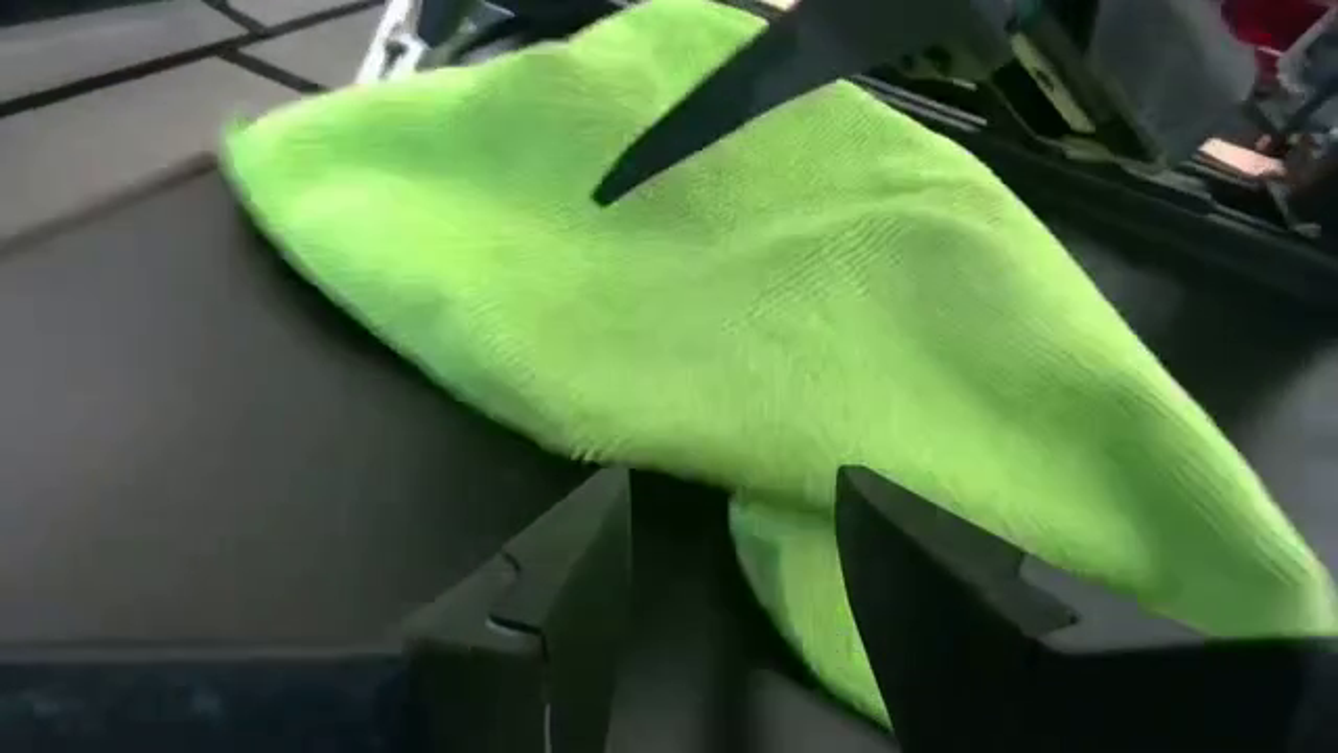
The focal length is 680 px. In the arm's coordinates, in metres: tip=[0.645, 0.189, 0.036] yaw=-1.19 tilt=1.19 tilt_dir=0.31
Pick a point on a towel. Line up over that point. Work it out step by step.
Towel: at (820, 310)
Going straight down, the gripper lands at: (702, 581)
Offset right in the image ≈ 0.019 m
Offset up in the image ≈ 0.044 m
Image right, in the arm's axes = (cos(yaw), sin(yaw)) = (cos(-1.19), sin(-1.19)) = (0.372, -0.928)
Image up, in the arm's axes = (-sin(yaw), cos(yaw)) = (0.928, 0.372)
Move = offset right × image right + offset up × image up = 0.019 × (0.372, -0.928) + 0.044 × (0.928, 0.372) = (0.048, -0.001) m
Goal = tip + move = (0.645, 0.189) + (0.048, -0.001) = (0.693, 0.188) m
Distance to move = √(0.048² + (-0.001)²) = 0.048 m
Lined up before the move (within 0.02 m)? 0.048 ≥ 0.02, so no
